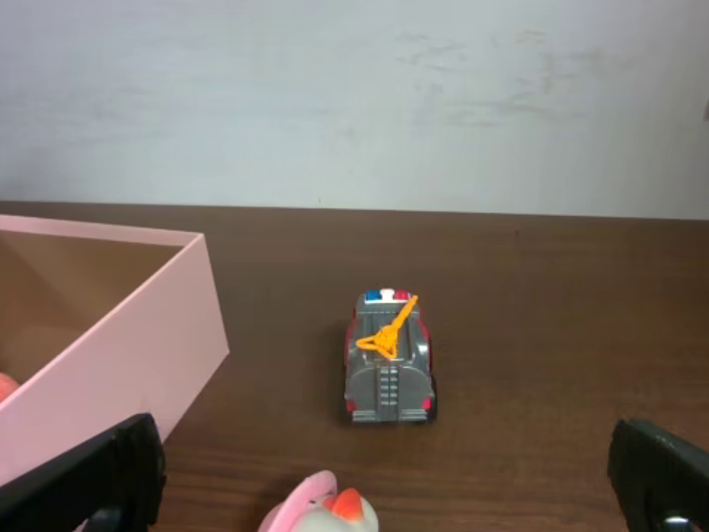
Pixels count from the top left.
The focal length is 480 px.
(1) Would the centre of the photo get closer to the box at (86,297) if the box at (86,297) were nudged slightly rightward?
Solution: yes
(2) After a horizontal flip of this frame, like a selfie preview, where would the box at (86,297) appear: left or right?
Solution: right
